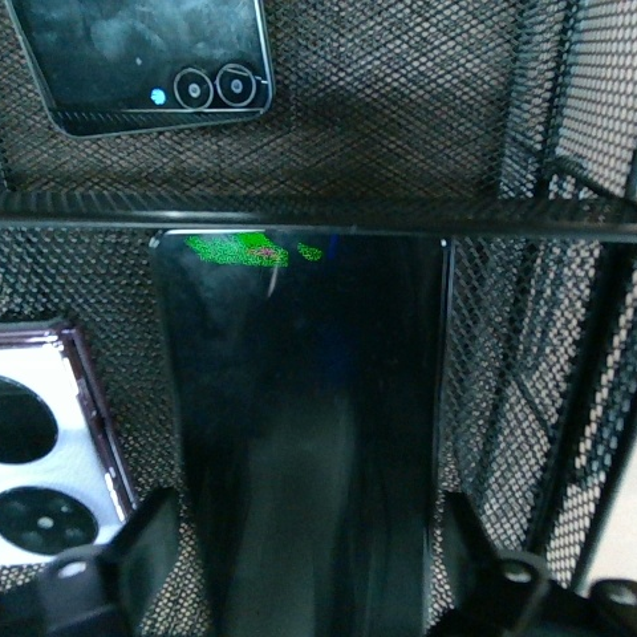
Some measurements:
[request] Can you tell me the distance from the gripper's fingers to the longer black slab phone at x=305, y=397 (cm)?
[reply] 4.0cm
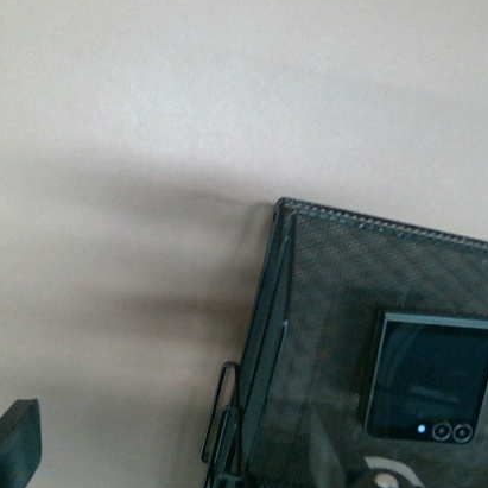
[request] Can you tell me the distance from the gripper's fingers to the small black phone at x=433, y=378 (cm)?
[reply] 18.8cm
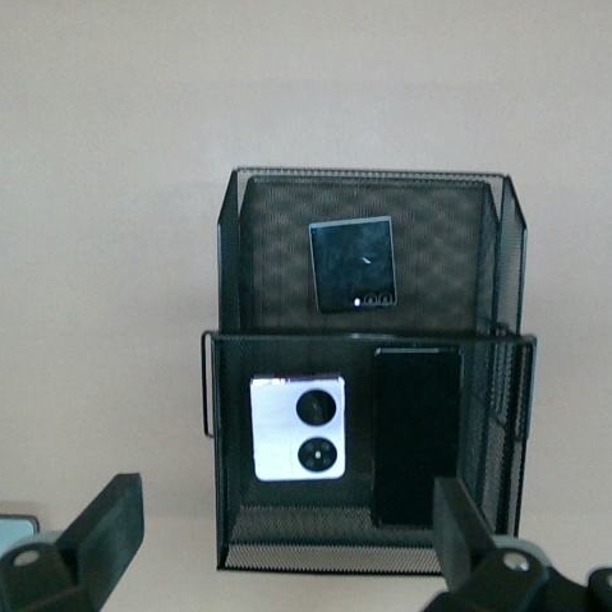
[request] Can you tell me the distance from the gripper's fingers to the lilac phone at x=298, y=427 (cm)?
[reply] 23.4cm
